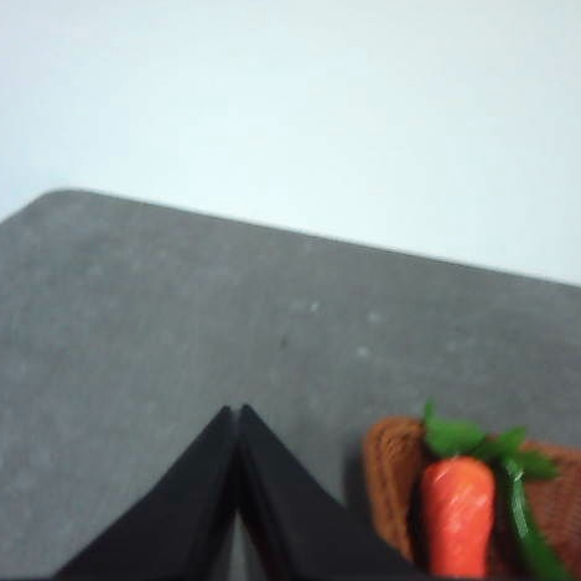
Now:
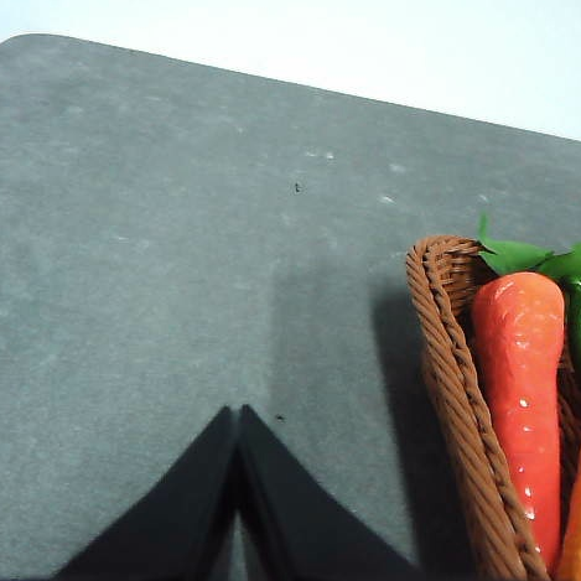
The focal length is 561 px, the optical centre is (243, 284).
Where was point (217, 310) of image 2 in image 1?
hidden
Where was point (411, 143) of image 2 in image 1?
[390, 289]
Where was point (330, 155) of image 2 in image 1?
[315, 306]
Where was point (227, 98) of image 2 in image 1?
[227, 248]
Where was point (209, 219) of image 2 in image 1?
[206, 380]
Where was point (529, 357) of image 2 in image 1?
[460, 538]
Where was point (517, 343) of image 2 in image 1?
[450, 526]
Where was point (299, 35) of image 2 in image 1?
[290, 191]
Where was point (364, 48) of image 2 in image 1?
[348, 202]
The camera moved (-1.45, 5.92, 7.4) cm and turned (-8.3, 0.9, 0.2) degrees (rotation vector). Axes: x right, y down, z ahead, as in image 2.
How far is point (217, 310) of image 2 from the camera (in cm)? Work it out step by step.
Same point in image 1: hidden, so can't triangulate
Depth by eye ~ 33.1 cm
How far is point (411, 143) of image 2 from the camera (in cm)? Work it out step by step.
Same point in image 1: (390, 289)
Lens distortion: small
Corrected for the turn = (390, 289) rotated by (8.3, -0.9, -0.2) degrees = (382, 207)
Disparity in y = 207 - 143 = 64 px
Pixels from centre = 207 - 284 = -77 px
Depth = (focal length * move down - pixels from centre * move ahead) / disparity = (561 * 5.92 - (-77) * 7.4) / 64 = (3321.12 - (-569.8)) / 64 = 3890.92 / 64 = 60.8 cm
